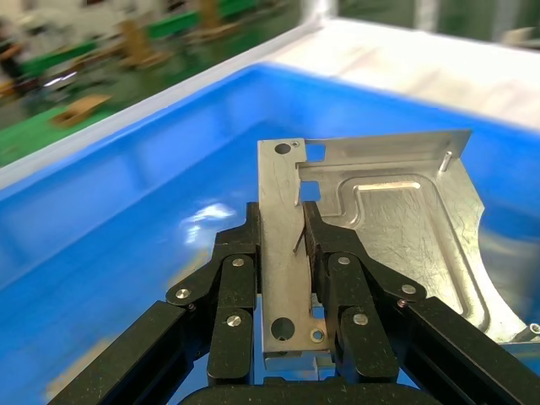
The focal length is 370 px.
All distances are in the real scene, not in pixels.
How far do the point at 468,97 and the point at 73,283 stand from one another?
1.776 feet

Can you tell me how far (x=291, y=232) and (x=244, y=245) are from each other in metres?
0.03

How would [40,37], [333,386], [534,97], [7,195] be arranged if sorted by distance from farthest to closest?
[40,37]
[534,97]
[7,195]
[333,386]

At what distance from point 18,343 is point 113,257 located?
0.286 ft

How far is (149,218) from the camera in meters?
0.33

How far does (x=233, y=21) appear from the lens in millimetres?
3260

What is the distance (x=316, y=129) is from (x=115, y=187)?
0.22 metres

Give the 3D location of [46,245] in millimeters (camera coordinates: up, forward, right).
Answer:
(-36, 298, -187)

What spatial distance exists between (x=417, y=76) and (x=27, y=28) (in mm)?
3202

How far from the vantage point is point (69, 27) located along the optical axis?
2.87 metres

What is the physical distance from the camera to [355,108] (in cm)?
37.2

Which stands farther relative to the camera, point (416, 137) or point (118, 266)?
point (118, 266)

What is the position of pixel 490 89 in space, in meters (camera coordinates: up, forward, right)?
(0.162, 0.539, 0.317)

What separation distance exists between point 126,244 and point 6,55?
3.27 metres

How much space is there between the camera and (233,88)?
0.40m

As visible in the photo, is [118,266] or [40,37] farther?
[40,37]

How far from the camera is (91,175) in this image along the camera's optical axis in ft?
1.01

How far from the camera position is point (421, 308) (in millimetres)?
99

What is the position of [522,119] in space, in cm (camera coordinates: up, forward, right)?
(10.5, 47.1, 31.8)

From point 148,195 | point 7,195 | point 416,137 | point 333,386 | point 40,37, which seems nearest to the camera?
point 333,386

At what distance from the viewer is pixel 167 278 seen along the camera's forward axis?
0.918 feet

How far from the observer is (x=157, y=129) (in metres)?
0.34

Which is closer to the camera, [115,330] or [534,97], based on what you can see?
[115,330]
